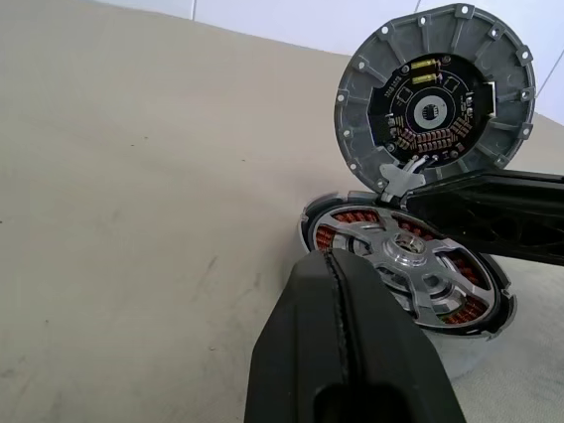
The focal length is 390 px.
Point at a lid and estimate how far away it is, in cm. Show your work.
Pixel: (435, 100)
Edges: (335, 121), (532, 72)
Size in the image = sqrt((532 - 335)**2 + (121 - 72)**2) = 203 px
True size ~ 9.0 cm
Depth = focal length * true size / size in the image = 390 * 9.0 / 203 = 17.3 cm
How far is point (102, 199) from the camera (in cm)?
17.1
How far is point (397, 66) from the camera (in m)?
0.173
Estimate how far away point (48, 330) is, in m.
0.115
